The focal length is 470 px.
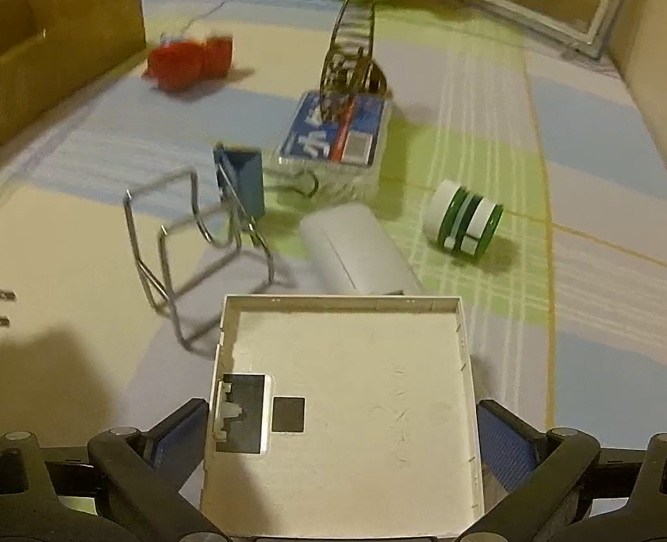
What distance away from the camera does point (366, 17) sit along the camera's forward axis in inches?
10.58

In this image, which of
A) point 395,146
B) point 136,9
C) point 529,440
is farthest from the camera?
point 136,9

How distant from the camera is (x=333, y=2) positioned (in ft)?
1.62

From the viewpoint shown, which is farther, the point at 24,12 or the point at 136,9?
the point at 24,12

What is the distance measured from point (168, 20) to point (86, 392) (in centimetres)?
44.7

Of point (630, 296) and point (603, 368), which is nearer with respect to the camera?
point (603, 368)

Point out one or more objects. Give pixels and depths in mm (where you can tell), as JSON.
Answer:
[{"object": "wire holder", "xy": [189, 245]}, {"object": "red toy", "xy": [188, 60], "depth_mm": 322}, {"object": "green-and-white spool", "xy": [462, 219], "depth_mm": 218}, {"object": "shallow white square cover", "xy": [364, 361], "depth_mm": 152}, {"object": "blue label", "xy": [337, 132], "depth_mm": 251}, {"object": "blue binder clip", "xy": [242, 182], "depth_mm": 223}]

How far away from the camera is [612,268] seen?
23.6 cm

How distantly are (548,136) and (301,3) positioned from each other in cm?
33.3

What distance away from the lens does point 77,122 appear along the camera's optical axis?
1.051 ft

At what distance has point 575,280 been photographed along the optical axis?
9.01 inches

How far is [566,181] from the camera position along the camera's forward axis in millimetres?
286

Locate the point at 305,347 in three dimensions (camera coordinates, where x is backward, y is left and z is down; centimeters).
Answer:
(-15.6, 0.9, 2.5)

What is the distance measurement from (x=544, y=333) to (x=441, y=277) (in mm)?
56

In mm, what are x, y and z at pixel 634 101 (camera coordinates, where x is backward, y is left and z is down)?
(-396, -303, -176)

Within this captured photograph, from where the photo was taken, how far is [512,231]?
0.822 feet

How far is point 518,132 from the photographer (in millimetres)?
320

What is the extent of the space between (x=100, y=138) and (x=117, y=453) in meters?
0.29
